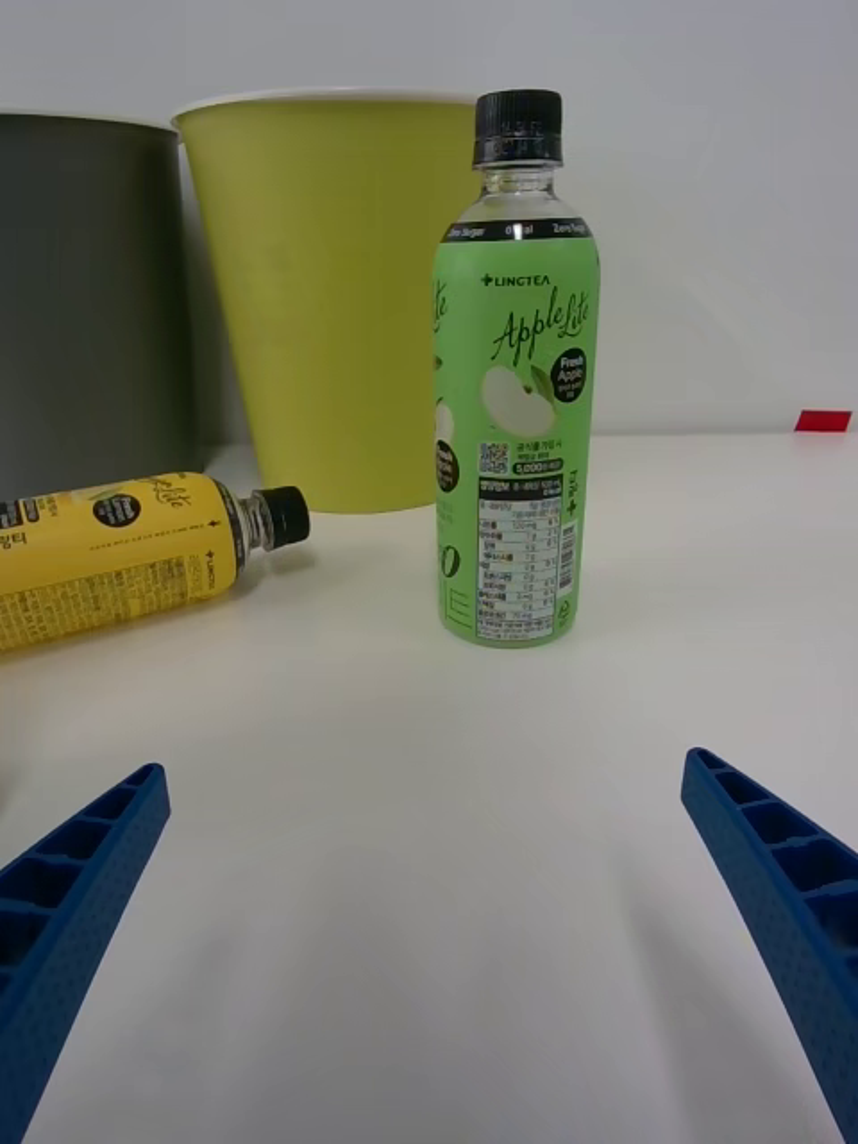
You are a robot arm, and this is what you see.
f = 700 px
Prompt: Is the upright green bottle at (x=515, y=386) small enough across to fit a 10 centimetres opening? (yes/no)
Response: Yes

Prompt: Estimate the actual length of the upright green bottle at (x=515, y=386). Roughly is fine.
Response: I make the upright green bottle at (x=515, y=386) about 20 centimetres.

Prompt: What distance separates the upright green bottle at (x=515, y=386) from the camera? Roughly is fine.
Response: I'd estimate 25 centimetres.

